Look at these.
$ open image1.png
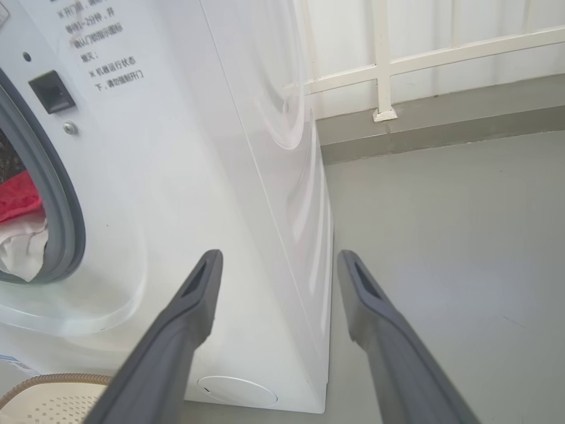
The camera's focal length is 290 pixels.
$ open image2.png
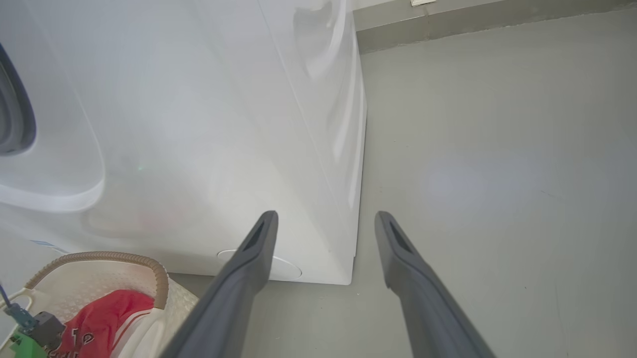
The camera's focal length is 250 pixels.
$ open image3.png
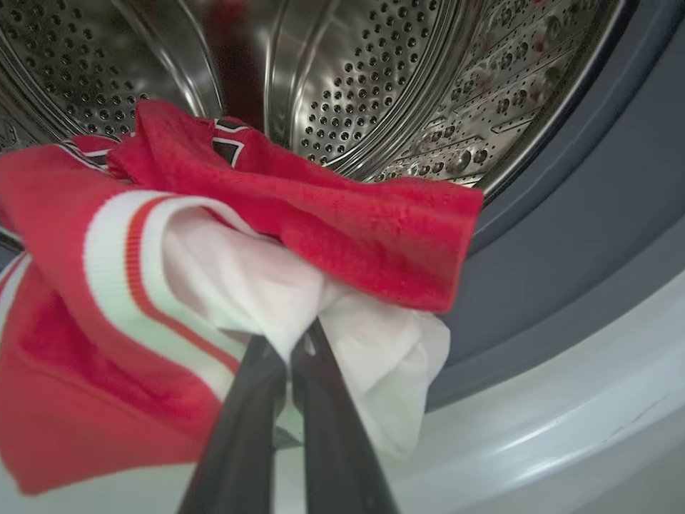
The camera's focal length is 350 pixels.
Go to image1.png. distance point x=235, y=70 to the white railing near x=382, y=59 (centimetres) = 74.4
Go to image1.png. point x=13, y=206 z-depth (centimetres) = 25.6
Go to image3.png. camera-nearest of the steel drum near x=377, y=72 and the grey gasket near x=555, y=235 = grey gasket
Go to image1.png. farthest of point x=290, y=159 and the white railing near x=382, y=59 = white railing near x=382, y=59
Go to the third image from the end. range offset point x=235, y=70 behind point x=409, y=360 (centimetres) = 11.8
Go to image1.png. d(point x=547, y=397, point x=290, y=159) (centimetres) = 40.9
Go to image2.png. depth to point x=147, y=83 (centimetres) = 10.7
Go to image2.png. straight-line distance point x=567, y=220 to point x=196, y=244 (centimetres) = 44.7
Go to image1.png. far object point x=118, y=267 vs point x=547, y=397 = point x=547, y=397
